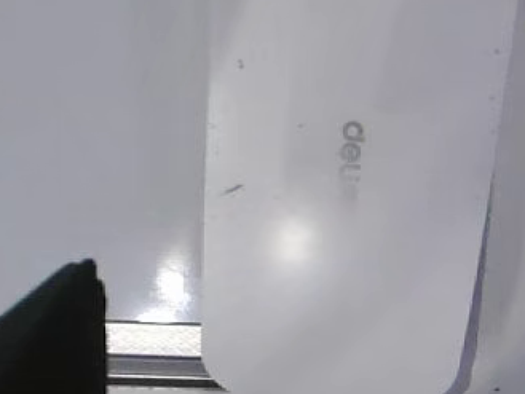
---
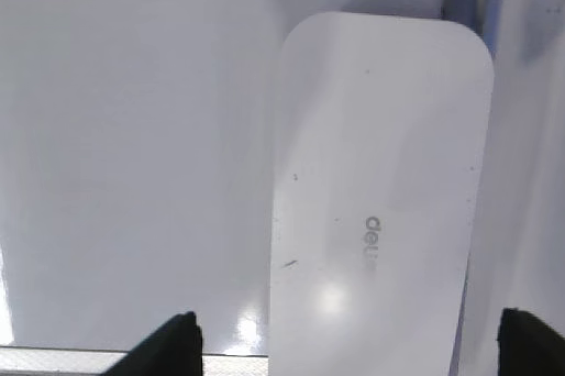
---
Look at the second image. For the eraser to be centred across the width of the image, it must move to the left.
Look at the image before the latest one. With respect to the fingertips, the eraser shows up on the right side of the frame.
